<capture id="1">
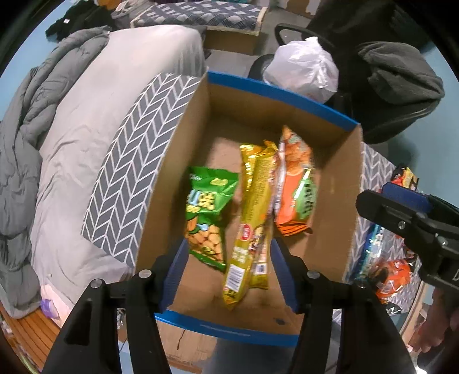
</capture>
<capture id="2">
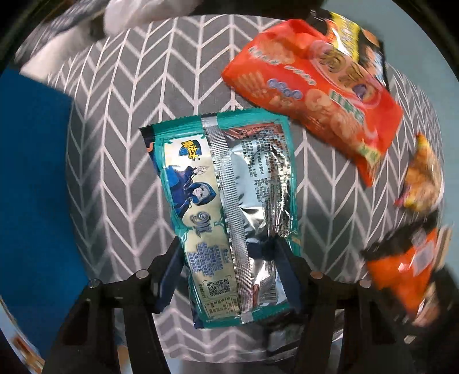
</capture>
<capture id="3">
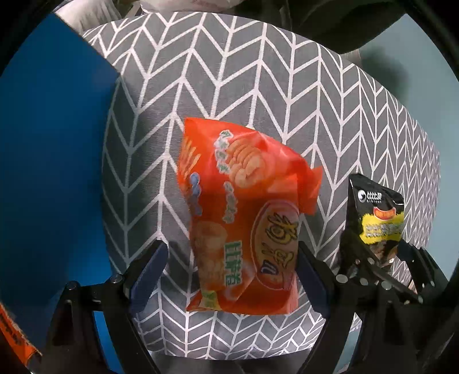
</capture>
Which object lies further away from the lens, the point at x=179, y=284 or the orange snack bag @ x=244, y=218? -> The point at x=179, y=284
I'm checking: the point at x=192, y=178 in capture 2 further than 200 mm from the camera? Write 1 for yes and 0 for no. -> 0
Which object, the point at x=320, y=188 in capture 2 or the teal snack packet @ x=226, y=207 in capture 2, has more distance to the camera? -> The point at x=320, y=188 in capture 2
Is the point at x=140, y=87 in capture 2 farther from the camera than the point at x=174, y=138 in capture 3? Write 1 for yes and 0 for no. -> 1
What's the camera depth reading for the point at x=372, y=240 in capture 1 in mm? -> 253 mm
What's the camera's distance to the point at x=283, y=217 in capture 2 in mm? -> 116 mm
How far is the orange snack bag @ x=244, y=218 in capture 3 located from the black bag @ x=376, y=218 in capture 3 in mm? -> 131 mm
